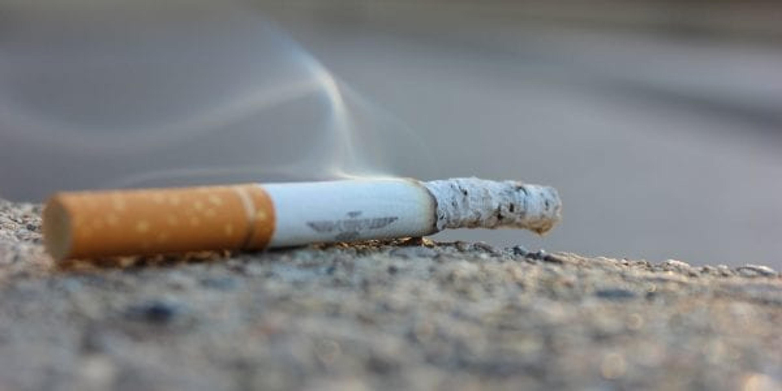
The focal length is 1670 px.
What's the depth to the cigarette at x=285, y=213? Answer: It's 20cm away.
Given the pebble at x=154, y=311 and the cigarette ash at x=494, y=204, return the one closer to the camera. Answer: That's the pebble.
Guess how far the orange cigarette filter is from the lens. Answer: Roughly 19cm.
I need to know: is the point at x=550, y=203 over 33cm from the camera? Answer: No
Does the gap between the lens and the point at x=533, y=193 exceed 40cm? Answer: No
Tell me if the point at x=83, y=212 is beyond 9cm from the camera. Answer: Yes
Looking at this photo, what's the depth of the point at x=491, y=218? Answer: The depth is 23cm.
